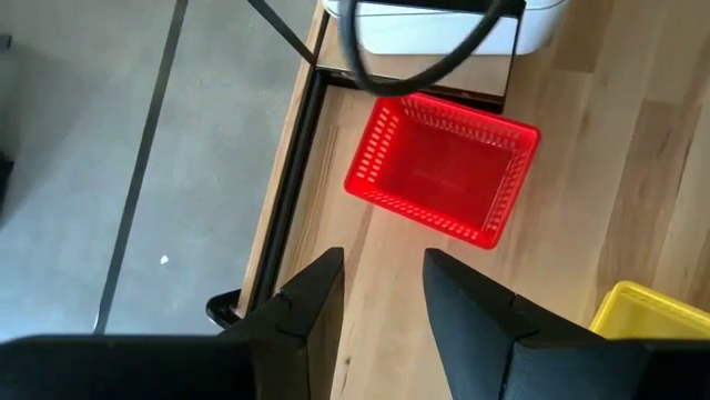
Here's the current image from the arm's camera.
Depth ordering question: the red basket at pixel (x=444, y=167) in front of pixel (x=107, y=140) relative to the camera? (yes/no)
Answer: Yes
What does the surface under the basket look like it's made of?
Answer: It looks like light-coloured wood made up of joined planks.
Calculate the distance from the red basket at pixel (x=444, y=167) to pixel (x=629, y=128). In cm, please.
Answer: 17.0
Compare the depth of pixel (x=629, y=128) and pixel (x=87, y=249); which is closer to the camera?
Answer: pixel (x=629, y=128)
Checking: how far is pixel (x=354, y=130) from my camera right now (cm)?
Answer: 41.9
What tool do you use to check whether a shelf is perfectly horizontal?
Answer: A spirit level
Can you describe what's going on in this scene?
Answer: The view looks down past two dark gripper fingers at a light wooden surface with an empty red basket on it. Part of a yellow container shows at the lower right, and something white sits behind a black frame and a thick black cable at the top. To the left is a smooth grey floor with a dark line running across it.
